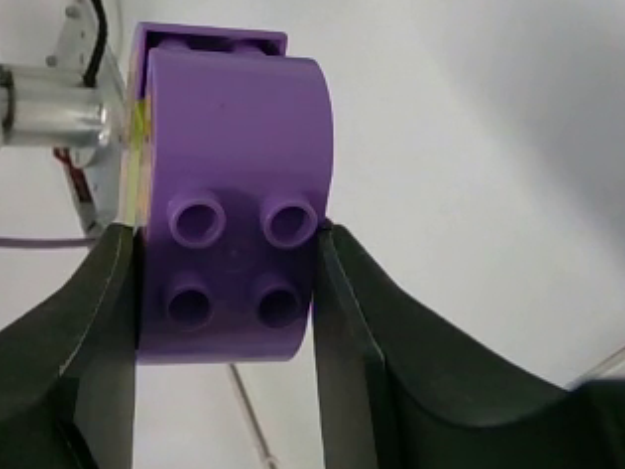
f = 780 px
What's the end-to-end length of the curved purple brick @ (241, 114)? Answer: 6.7 centimetres
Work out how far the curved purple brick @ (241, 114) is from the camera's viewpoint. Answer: 13.5 centimetres
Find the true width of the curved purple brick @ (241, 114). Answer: 3.0 centimetres
